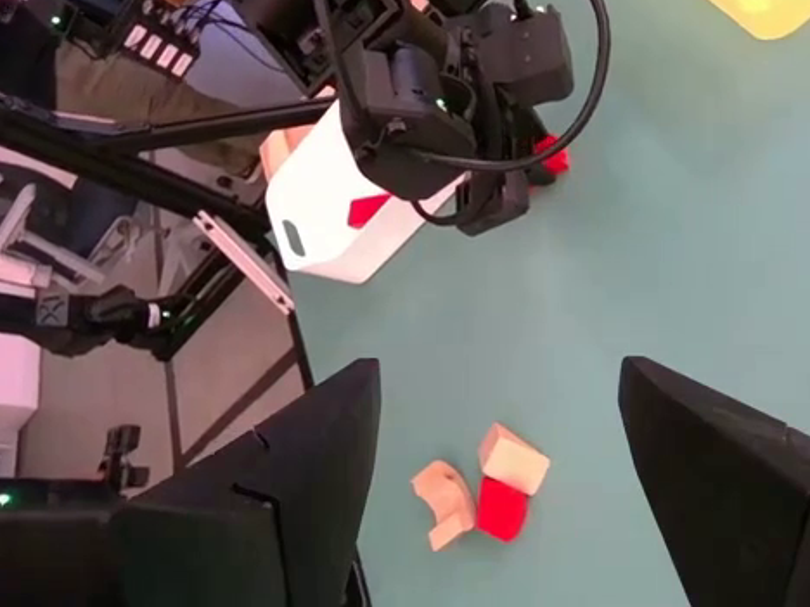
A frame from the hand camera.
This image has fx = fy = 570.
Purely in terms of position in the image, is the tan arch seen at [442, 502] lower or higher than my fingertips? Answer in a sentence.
In the image, the tan arch seen at [442, 502] appears lower than the fingertips.
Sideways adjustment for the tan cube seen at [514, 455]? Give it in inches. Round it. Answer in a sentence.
The left-right offset of the tan cube seen at [514, 455] with respect to the end effector is 1 inch to the right.
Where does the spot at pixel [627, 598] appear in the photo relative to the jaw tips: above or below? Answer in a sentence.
In the photo, the spot at pixel [627, 598] is below the jaw tips.
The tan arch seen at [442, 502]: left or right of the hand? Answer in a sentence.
The side of the gripper that the tan arch seen at [442, 502] is on is the left.
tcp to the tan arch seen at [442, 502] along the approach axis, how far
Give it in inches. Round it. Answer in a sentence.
Counting only the direction the gripper points, the tan arch seen at [442, 502] is ahead of the jaw tips by 10 inches.
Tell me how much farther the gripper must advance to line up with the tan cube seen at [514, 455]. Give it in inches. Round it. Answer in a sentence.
In the pointing direction, the distance still to close between the jaws and the tan cube seen at [514, 455] is 10 inches.
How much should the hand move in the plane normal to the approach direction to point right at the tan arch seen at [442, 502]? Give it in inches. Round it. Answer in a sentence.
The sideways and vertical offset from the gripper's axis to the tan arch seen at [442, 502] is 1 inch left and 10 inches down.
